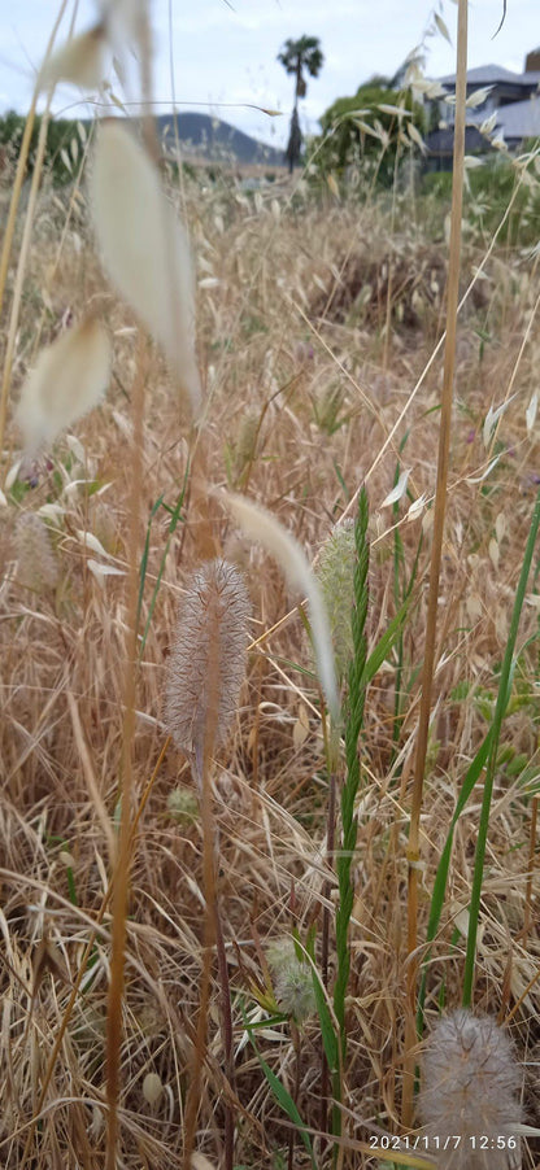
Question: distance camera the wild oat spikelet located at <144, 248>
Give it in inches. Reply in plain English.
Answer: That's 3.8 inches.

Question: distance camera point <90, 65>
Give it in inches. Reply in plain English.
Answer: That's 4.1 inches.

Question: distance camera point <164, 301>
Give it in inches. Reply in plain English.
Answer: That's 3.8 inches.

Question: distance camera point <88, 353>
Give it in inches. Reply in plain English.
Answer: That's 4.5 inches.

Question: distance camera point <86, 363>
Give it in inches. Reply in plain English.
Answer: That's 4.6 inches.

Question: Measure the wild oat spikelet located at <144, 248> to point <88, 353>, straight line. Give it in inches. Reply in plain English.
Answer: It comes to 0.8 inches.

